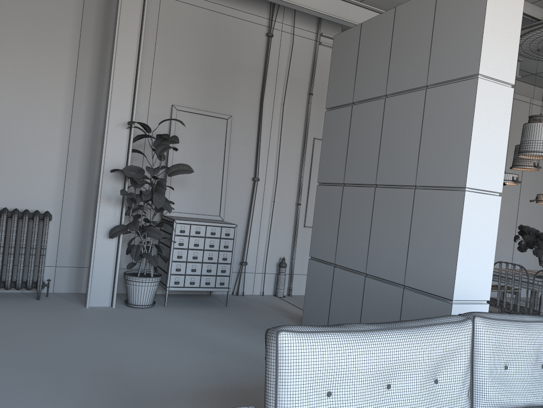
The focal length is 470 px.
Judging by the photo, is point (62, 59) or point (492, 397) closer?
point (492, 397)

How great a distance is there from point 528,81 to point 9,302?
32.3 ft

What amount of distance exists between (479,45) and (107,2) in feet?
14.2

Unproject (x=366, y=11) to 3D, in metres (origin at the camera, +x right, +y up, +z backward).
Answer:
(1.32, 2.66, -6.51)

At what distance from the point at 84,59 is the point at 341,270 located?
3.85 m

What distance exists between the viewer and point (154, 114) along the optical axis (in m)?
5.95

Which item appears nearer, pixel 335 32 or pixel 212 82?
pixel 212 82

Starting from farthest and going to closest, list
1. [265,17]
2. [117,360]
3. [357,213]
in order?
[265,17] → [357,213] → [117,360]

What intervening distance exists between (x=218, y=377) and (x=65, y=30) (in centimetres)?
431

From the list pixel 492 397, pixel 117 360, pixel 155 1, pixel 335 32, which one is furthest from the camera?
pixel 335 32

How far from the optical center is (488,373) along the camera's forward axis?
7.09ft

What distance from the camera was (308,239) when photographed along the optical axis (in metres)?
7.06

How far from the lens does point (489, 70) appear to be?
11.2ft

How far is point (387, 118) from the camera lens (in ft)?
13.9

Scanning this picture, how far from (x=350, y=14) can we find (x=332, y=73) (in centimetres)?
176

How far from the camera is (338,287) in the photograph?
4.67m

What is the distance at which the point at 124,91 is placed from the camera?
5.16 meters

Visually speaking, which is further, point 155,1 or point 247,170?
point 247,170

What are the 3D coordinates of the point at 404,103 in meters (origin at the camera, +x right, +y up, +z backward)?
(1.15, 0.86, -4.06)

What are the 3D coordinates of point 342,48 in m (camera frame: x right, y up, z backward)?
(0.76, 1.65, -5.01)

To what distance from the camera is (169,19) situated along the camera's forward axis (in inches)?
235

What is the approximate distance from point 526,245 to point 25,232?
5.80m

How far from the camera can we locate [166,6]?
5.94 meters
